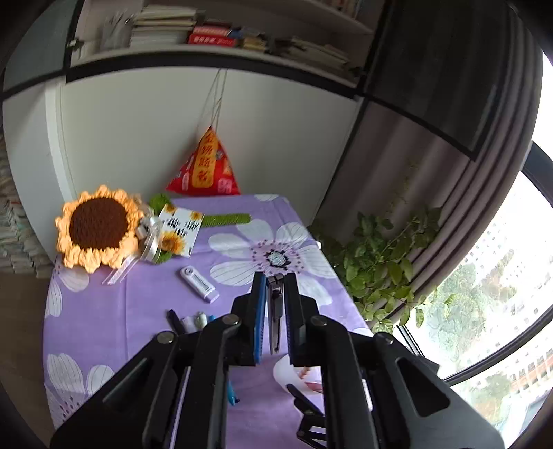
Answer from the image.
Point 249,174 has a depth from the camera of 74.2cm.
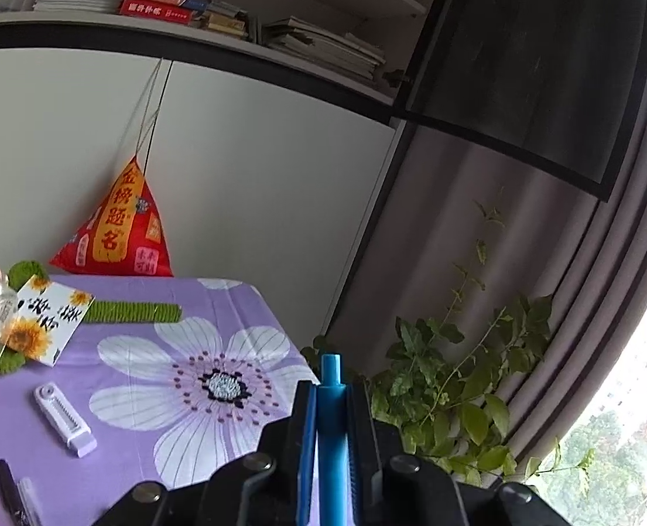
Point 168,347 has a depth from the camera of 34.3cm.
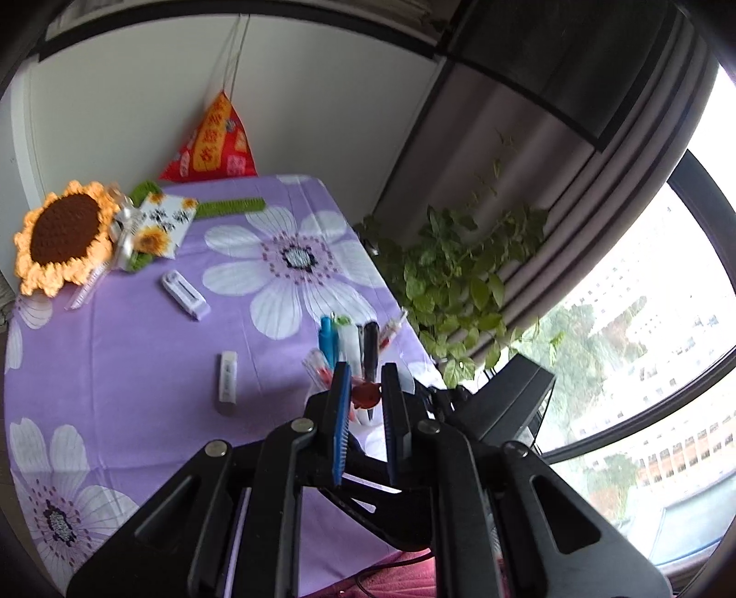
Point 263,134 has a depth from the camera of 55.6cm.
